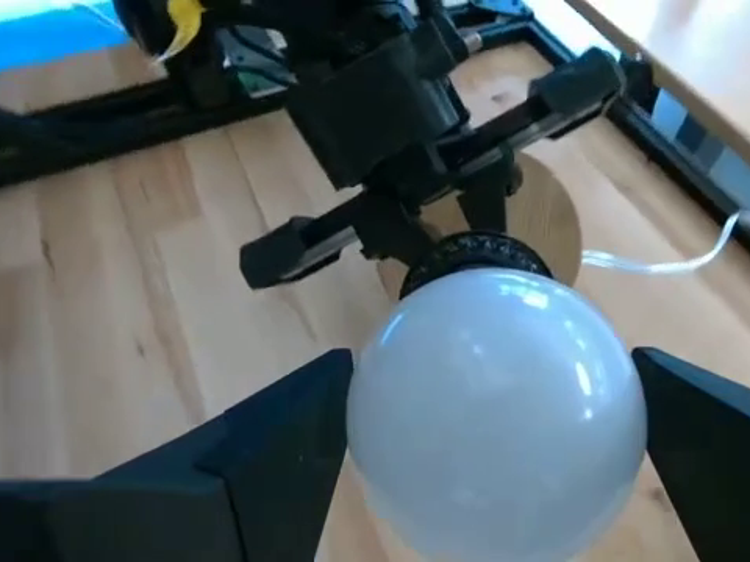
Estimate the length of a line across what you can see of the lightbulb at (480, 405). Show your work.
True span ≈ 5.5 cm
Endpoints: (390, 321), (606, 524)
Span in pixels = √((606 − 390)² + (524 − 321)²) = 296 px
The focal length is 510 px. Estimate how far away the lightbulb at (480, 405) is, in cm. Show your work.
Distance = focal length × true span / span in pixels = 510 × 5.5 / 296 = 9.5 cm
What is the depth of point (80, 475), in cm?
32.4
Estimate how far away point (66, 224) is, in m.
0.436
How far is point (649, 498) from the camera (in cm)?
32.9
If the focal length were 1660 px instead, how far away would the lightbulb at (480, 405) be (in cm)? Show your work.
Distance = focal length × true span / span in pixels = 1660 × 5.5 / 296 = 30.8 cm
